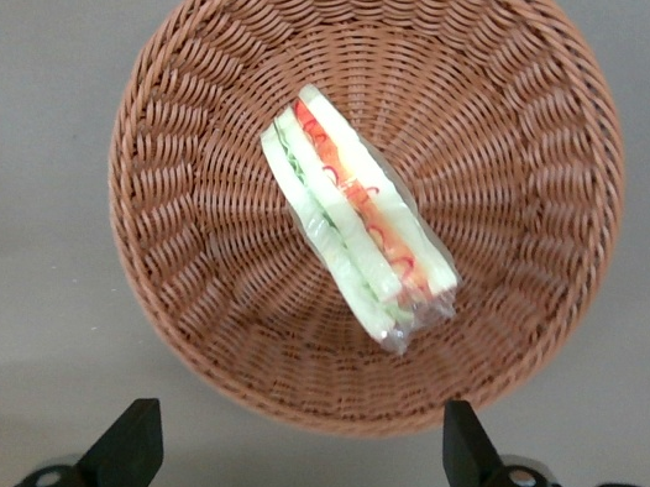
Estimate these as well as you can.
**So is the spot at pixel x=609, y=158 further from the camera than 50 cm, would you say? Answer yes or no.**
No.

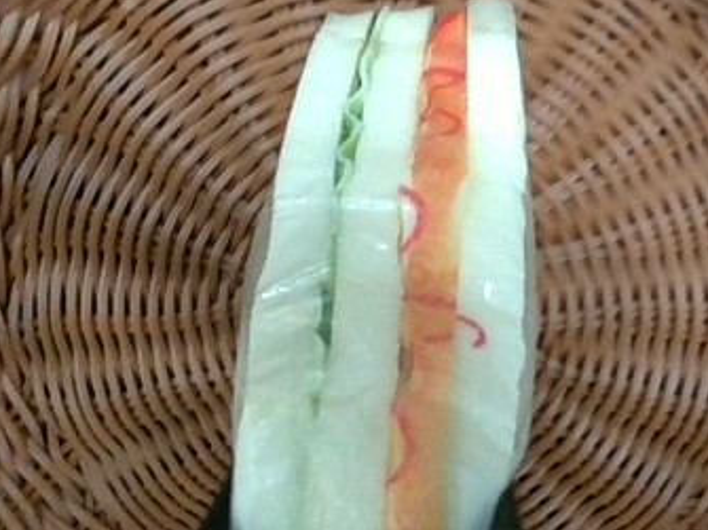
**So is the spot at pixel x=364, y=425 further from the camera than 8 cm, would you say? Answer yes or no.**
Yes.

